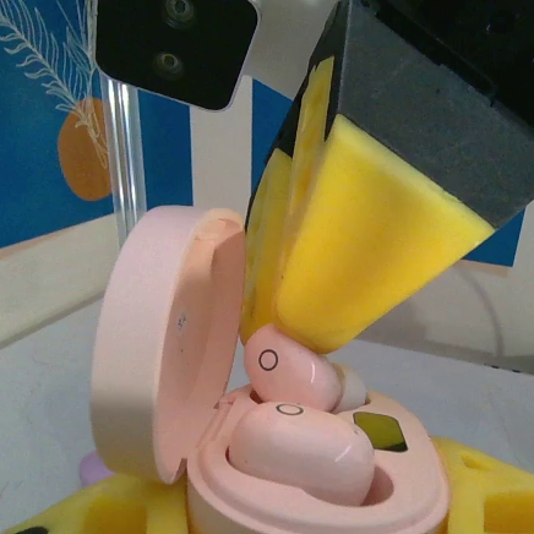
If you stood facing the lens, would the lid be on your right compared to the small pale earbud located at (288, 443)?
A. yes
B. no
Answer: A
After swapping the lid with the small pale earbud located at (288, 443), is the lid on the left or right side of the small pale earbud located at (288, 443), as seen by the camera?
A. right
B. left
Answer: A
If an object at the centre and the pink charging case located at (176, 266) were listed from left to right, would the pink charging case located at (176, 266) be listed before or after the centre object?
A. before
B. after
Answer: A
